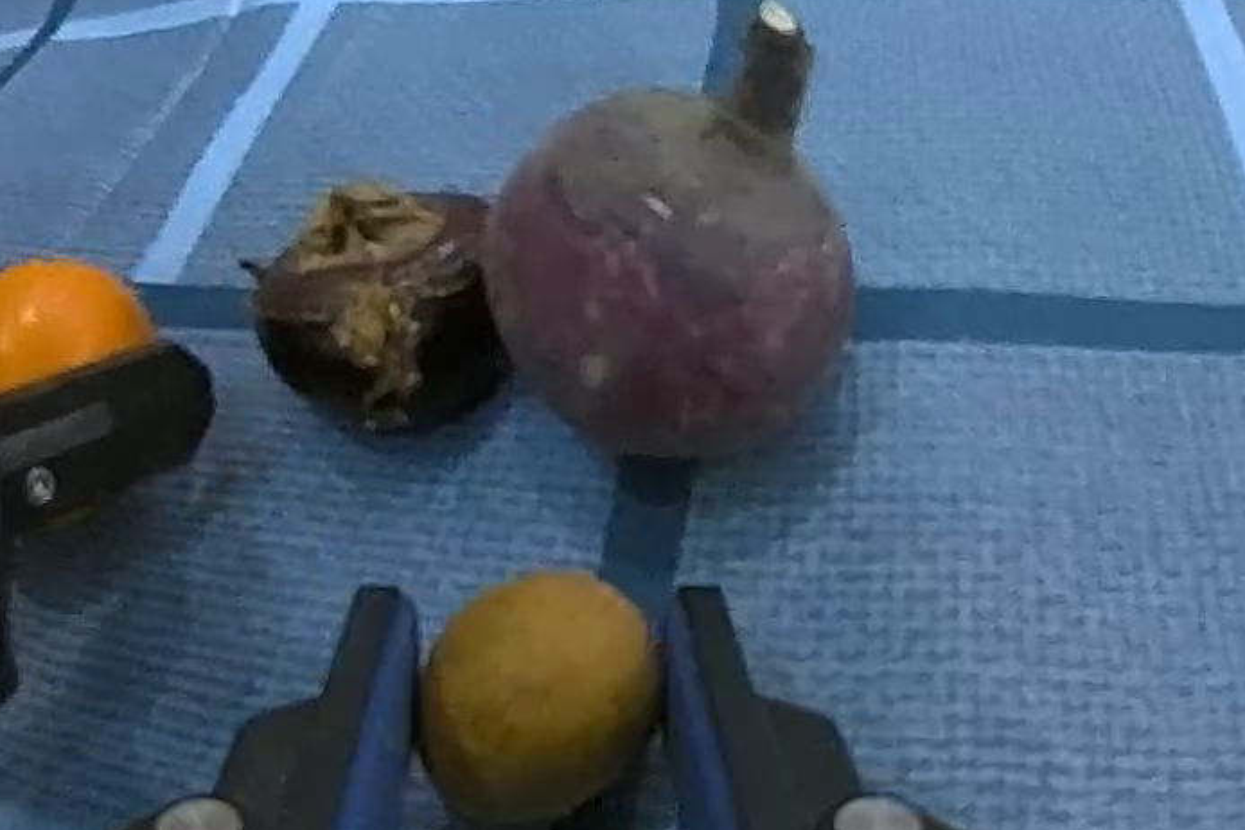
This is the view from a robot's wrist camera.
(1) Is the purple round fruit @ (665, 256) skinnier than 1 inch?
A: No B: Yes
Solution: A
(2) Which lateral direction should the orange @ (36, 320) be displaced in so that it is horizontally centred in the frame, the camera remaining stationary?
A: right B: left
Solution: A
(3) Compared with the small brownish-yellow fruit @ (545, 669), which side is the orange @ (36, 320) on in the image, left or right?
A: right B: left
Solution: B
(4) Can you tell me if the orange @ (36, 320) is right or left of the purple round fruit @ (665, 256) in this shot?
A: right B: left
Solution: B
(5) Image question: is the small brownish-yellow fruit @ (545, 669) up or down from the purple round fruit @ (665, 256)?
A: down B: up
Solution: A
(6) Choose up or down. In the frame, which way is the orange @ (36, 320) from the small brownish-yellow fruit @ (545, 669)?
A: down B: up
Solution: B
